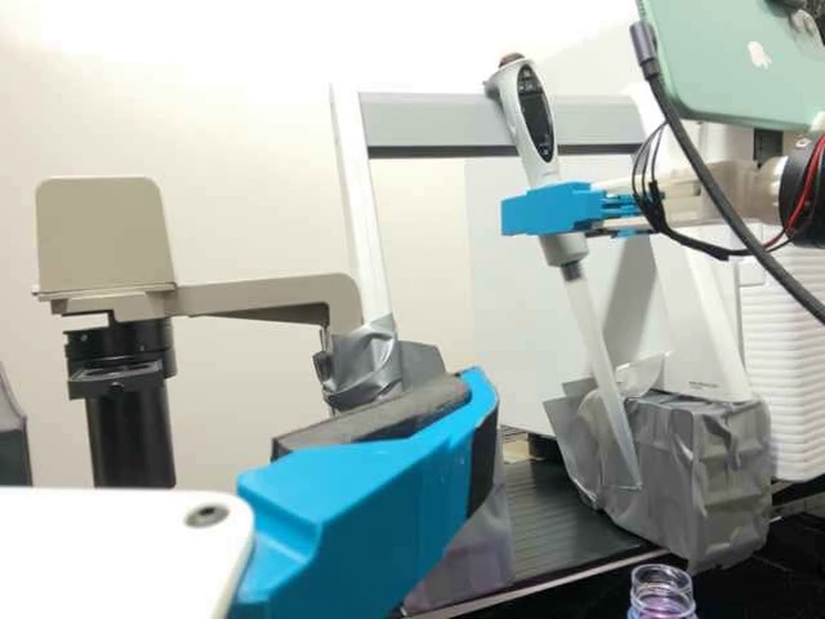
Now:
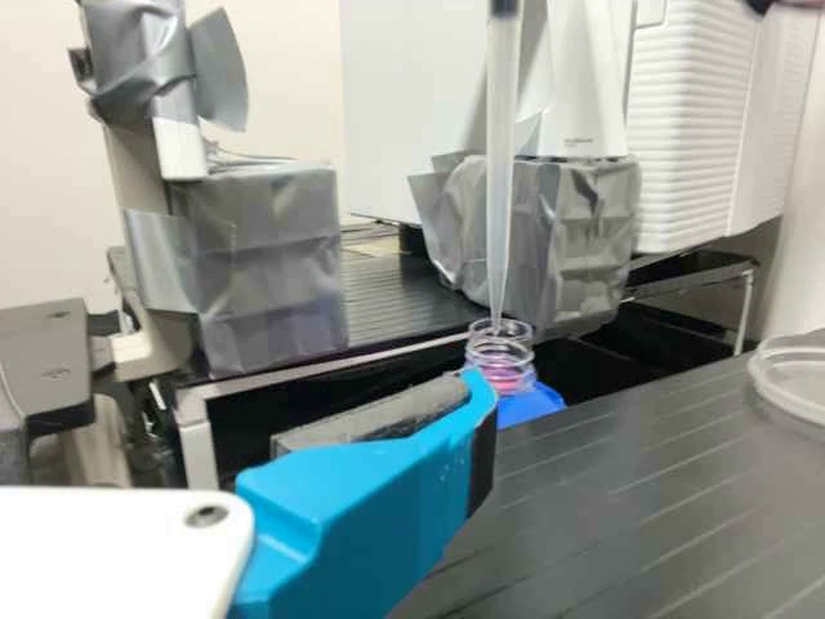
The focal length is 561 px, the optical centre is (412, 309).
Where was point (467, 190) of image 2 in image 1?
[600, 416]
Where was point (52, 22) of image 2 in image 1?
[236, 266]
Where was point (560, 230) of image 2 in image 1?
[700, 468]
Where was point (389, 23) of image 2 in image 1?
[514, 271]
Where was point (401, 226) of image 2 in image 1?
[531, 434]
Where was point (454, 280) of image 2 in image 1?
[595, 500]
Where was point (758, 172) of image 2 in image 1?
out of view
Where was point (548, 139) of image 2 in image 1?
[673, 379]
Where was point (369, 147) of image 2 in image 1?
[499, 366]
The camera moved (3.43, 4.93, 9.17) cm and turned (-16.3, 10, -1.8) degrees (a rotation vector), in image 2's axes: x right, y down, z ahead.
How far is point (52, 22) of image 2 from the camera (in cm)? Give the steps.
In image 1: (236, 266)
Lens distortion: small
With the camera's turn undone = (236, 266) rotated by (16.3, -10, 1.8) degrees = (107, 78)
Parallax in y = 78 - 22 = 56 px
Pixels from centre = 78 - 309 = -231 px
Depth = (focal length * move down - pixels from centre * move ahead) / parallax = (561 * 4.93 - (-231) * 9.17) / 56 = (2765.73 - (-2118.27)) / 56 = 4884 / 56 = 87.2 cm
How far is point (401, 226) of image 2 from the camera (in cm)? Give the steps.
In image 1: (531, 434)
Lens distortion: small
With the camera's turn undone = (531, 434) rotated by (16.3, -10, 1.8) degrees = (428, 273)
Parallax in y = 273 - 226 = 47 px
Pixels from centre = 273 - 309 = -36 px
Depth = (focal length * move down - pixels from centre * move ahead) / parallax = (561 * 4.93 - (-36) * 9.17) / 47 = (2765.73 - (-330.12)) / 47 = 3095.85 / 47 = 65.9 cm
